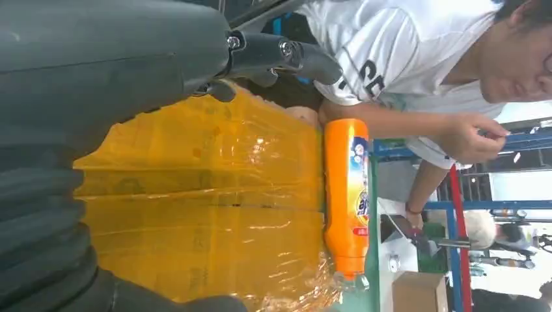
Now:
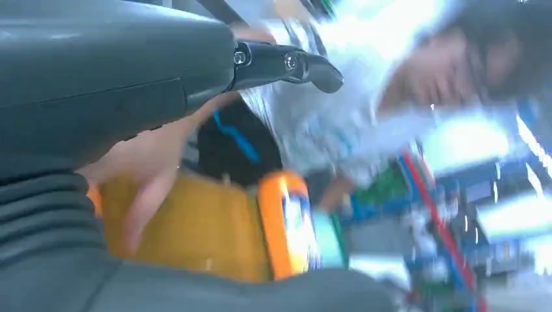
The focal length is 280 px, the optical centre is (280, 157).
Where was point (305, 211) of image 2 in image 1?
[365, 159]
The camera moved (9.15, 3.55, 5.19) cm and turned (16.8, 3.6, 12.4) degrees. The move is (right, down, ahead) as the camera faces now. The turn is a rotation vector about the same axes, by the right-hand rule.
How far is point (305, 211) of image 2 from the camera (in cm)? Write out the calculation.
Same point in image 1: (365, 159)
Lens distortion: small
Corrected for the turn = (365, 159) rotated by (-16.8, -3.6, -12.4) degrees = (356, 225)
Parallax in x = 356 - 305 = 51 px
Pixels from centre = 356 - 280 = 76 px
Depth = (focal length * move right - pixels from centre * move ahead) / parallax = (280 * 9.15 - 76 * 5.19) / 51 = (2562 - 394.44) / 51 = 2167.56 / 51 = 42.5 cm
